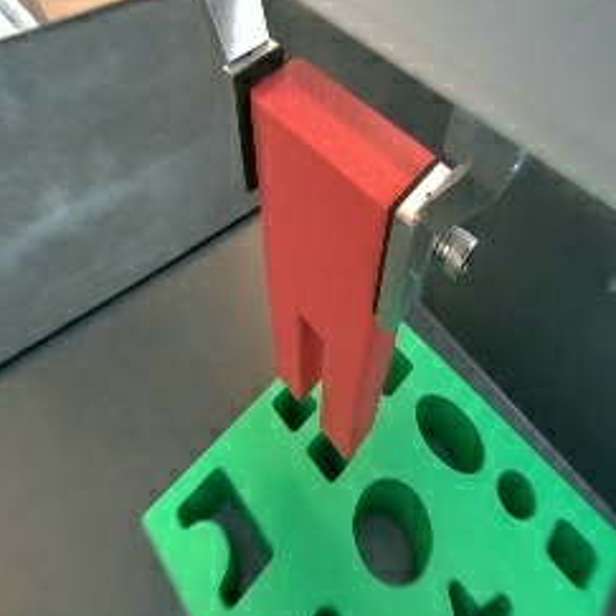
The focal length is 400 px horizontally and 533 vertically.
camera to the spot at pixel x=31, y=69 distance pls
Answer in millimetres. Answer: 380 mm or so.
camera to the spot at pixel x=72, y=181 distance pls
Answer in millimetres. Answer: 392 mm or so.
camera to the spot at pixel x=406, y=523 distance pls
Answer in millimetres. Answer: 297 mm or so.
